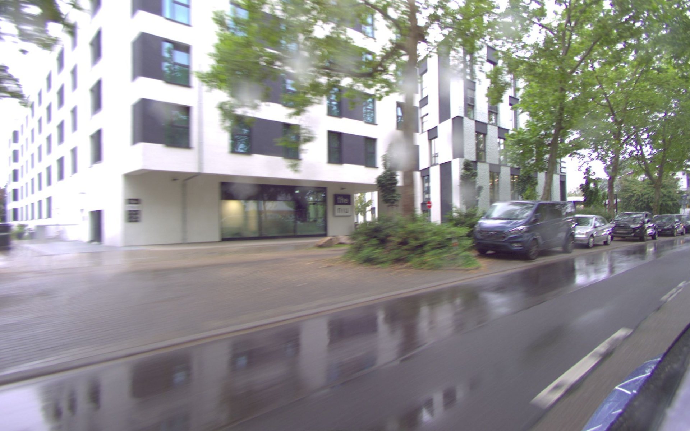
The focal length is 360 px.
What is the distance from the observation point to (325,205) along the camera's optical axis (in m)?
26.8

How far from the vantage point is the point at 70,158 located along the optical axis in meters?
28.6

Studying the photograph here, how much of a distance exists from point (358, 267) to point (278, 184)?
1569 centimetres

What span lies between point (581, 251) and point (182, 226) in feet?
64.1

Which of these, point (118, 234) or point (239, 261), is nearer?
point (239, 261)

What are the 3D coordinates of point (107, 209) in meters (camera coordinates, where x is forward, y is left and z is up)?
(20.73, 13.53, 0.08)

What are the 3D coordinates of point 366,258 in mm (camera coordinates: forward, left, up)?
(10545, -768, -1332)

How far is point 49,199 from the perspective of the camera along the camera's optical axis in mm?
35639

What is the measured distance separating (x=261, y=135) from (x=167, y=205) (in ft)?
21.5

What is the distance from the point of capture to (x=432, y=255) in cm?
989

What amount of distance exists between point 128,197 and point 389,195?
1477 centimetres

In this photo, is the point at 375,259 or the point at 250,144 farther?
the point at 250,144

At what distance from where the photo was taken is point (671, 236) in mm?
22015

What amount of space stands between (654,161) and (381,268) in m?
39.6

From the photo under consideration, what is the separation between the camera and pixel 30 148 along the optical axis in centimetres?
4619

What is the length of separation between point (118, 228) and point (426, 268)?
17.2 metres

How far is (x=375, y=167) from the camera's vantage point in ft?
84.0

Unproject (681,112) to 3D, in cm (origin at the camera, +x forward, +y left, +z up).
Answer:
(2512, -2403, 668)

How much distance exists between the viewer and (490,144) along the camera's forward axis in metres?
34.7

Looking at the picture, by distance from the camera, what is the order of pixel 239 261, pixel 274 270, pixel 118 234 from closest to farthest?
pixel 274 270
pixel 239 261
pixel 118 234

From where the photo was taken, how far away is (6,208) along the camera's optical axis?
6447cm

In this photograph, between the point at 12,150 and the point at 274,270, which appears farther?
the point at 12,150

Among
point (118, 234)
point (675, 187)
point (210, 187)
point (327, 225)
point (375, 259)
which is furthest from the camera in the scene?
point (675, 187)
